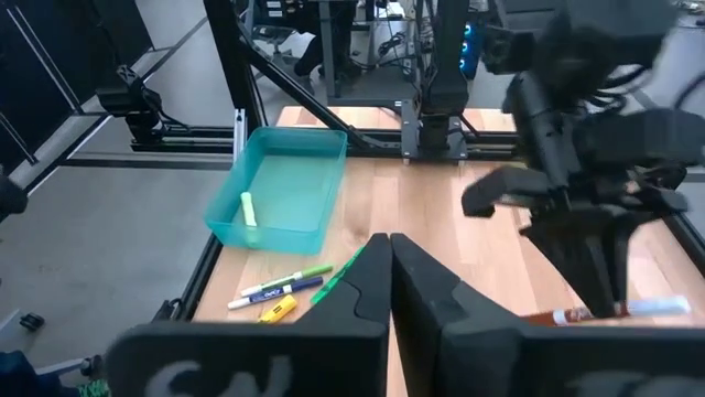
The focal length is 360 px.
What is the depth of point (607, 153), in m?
0.245
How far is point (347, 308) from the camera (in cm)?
6.3
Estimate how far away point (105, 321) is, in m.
1.411
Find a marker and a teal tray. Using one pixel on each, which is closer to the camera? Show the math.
Marker: at (310, 282), depth ≈ 51.8 cm
Teal tray: at (288, 170), depth ≈ 71.1 cm
Depths: 51.8 < 71.1
Answer: marker
